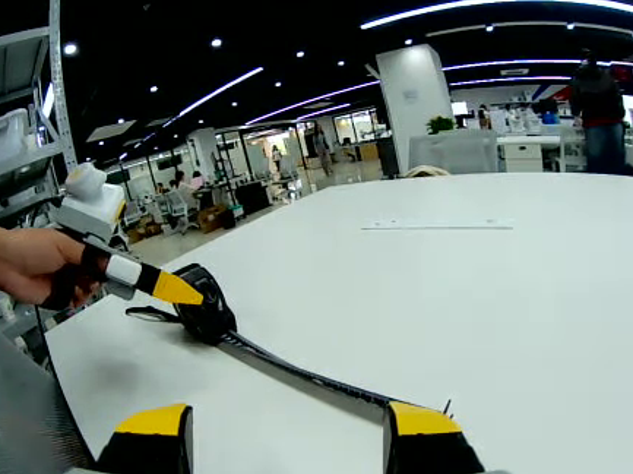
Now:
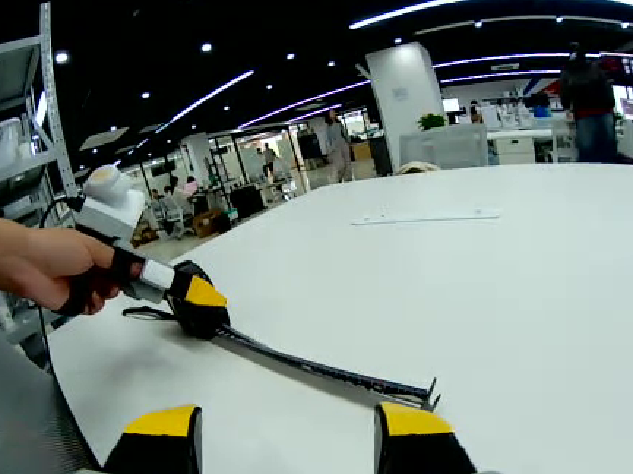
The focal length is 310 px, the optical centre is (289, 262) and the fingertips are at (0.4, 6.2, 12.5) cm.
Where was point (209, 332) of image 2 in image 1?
[215, 338]
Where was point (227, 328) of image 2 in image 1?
[234, 334]
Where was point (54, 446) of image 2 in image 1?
[54, 447]
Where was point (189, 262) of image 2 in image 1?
[196, 265]
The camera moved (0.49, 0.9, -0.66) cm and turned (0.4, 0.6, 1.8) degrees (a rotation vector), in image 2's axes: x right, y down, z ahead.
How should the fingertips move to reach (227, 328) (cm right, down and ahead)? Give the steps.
Match in image 1: (234, 334)
Lens distortion: small
Corrected for the turn = (234, 334) rotated by (-0.4, -0.6, -1.8) degrees = (233, 338)
Disparity in y = 338 - 328 = 10 px
Pixels from centre = 338 - 262 = 76 px
Depth = (focal length * move down - pixels from centre * move ahead) / disparity = (310 * 0.9 - 76 * (-0.66)) / 10 = (279 - (-50.16)) / 10 = 329.16 / 10 = 32.9 cm
Right of the camera: about -6.8 cm
Down from the camera: about 7.2 cm
Offset = (right, down, depth) - fingertips = (-6.8, 7.2, 32.9) - (0.4, 6.2, 12.5) = (-7.2, 1.0, 20.4) cm
If I closed now, would that point be between the fingertips? no
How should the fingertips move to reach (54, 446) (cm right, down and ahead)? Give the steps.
Match in image 1: (54, 447)
Lens distortion: too large to triangulate
Estimated depth: about 19.1 cm
Right of the camera: about -22.4 cm
Down from the camera: about 17.6 cm
Offset = (right, down, depth) - fingertips = (-22.4, 17.6, 19.1) - (0.4, 6.2, 12.5) = (-22.8, 11.4, 6.6) cm
If I closed now, would that point be between the fingertips? no
